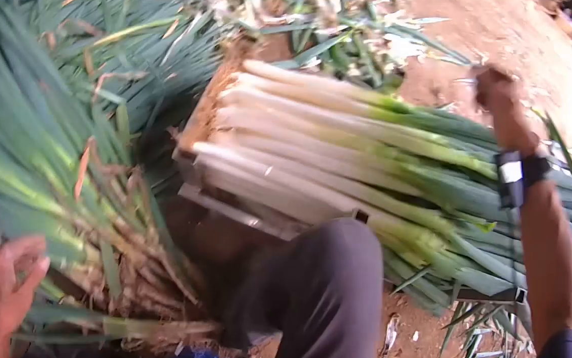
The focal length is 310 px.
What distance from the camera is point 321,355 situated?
0.342 metres

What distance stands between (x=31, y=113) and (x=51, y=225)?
0.232 m

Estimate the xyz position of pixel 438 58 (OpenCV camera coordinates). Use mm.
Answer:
(684, -524, 1189)

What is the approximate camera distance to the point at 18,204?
1.441ft

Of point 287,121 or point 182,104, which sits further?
point 182,104

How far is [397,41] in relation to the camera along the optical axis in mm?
1106

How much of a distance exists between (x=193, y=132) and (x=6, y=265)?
0.366 m

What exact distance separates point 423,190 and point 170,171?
0.549m

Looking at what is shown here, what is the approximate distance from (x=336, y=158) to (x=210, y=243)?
0.481 meters

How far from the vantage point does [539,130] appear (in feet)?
4.059

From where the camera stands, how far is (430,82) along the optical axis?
110.6cm

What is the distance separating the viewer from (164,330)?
0.624 meters

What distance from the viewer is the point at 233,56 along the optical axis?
56.8cm

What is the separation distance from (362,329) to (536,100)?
1841mm

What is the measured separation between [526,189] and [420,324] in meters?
0.698

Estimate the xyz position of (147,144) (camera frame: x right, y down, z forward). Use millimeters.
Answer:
(-313, -78, 653)

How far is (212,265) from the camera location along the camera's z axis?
0.831 metres

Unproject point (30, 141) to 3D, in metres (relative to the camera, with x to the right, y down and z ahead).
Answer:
(-0.493, -0.072, 0.451)

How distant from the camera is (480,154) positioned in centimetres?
45.1
